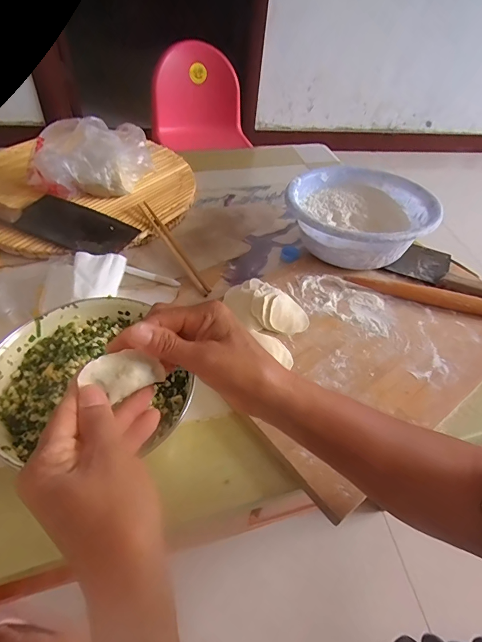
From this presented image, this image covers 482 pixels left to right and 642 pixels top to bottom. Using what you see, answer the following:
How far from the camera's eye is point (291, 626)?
26.42 inches

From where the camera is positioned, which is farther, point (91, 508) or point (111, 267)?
point (111, 267)

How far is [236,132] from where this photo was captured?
138.1 cm

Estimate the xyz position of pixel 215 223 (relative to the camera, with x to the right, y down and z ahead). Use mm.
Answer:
(-48, -185, 723)

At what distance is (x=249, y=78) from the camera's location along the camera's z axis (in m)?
1.633

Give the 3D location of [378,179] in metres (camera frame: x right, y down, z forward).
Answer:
(0.235, -0.242, 0.650)

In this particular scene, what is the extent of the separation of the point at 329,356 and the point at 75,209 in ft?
1.623

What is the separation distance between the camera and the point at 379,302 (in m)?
0.564

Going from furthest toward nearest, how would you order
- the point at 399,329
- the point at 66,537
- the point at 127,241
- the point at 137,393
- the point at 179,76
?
the point at 179,76, the point at 127,241, the point at 399,329, the point at 137,393, the point at 66,537

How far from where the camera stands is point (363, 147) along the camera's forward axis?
71.63 inches

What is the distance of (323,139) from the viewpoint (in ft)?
5.918

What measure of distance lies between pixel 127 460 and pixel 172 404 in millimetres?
170

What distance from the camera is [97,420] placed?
22.6 centimetres

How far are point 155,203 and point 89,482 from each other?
60.9 centimetres

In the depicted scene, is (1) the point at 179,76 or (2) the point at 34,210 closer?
(2) the point at 34,210

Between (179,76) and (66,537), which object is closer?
(66,537)

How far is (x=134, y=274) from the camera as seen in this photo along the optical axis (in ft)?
1.970

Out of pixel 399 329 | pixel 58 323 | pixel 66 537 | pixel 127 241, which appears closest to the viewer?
pixel 66 537

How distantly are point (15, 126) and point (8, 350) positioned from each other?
1.823 m

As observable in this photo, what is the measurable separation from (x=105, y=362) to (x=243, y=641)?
672 millimetres

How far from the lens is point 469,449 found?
298 mm

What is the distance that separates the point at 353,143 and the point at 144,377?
189.6 cm

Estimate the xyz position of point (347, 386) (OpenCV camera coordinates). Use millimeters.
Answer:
(130, 80, 463)
